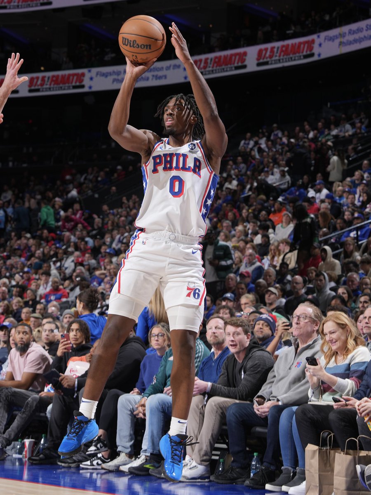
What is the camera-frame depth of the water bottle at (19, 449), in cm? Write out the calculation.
Opposite edges: (21, 439), (15, 458)
Real span across the view ~ 23.9 cm
Span in the image = sqrt((21 - 15)**2 + (458 - 439)**2) = 20 px
Focal length ~ 640 px
Distance = focal length * real span / span in the image = 640 * 23.9 / 20 = 764.8 cm
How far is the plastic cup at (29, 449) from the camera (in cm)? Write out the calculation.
Opposite edges: (29, 438), (26, 460)
Real span across the view ~ 25.5 cm
Span in the image = sqrt((29 - 26)**2 + (460 - 438)**2) = 22 px
Distance = focal length * real span / span in the image = 640 * 25.5 / 22 = 741.8 cm
